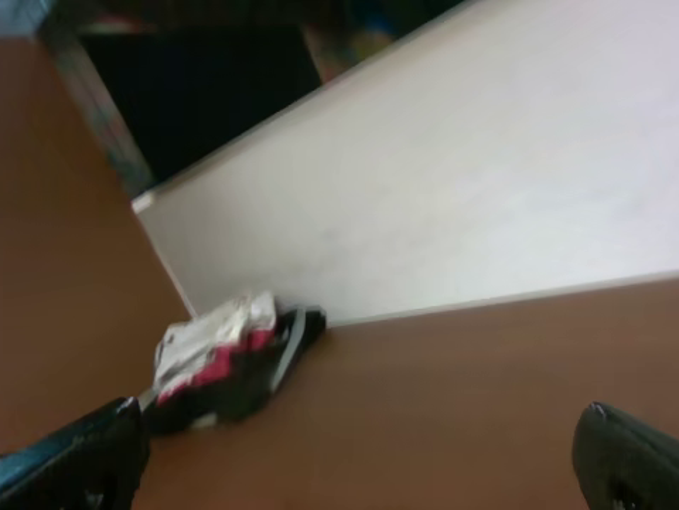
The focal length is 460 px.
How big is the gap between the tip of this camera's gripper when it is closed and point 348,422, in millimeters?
480

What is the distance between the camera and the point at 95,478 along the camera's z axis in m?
0.079

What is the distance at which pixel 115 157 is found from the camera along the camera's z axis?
1023 mm

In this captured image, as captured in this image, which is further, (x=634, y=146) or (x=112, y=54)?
(x=112, y=54)

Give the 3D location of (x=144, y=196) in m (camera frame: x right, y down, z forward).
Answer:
(-0.436, -0.132, 1.052)

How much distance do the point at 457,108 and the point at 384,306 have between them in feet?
1.190

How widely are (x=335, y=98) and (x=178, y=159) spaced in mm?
529

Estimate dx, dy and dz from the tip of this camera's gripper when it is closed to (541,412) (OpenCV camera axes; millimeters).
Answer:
(183, 112, 322)

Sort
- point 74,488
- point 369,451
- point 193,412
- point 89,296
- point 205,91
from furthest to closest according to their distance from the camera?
1. point 205,91
2. point 89,296
3. point 193,412
4. point 369,451
5. point 74,488

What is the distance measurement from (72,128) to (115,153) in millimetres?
95

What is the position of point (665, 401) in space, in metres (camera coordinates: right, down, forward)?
(0.268, 0.121, 0.362)

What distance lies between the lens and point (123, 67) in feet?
3.385

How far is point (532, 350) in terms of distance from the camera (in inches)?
20.17

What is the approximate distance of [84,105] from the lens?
99.1 centimetres

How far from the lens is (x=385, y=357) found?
0.659m

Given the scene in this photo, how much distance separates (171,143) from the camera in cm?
106.1

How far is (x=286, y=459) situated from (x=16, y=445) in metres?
0.505

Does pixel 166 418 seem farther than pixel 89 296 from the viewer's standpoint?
No

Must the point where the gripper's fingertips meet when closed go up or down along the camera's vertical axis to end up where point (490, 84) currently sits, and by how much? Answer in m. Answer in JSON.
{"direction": "up", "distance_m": 0.244}

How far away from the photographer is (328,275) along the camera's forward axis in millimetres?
848

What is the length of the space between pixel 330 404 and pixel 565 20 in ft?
1.746

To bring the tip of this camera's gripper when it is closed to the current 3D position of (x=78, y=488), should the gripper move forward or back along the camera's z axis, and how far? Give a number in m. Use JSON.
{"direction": "back", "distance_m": 0.020}

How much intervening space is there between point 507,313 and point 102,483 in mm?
602

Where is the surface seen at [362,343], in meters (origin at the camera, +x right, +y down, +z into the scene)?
(0.039, 0.142, 0.740)

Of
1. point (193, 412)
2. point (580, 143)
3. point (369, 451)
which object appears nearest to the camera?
point (369, 451)

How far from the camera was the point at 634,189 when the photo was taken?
51.4 cm

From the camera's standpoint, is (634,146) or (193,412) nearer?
(634,146)
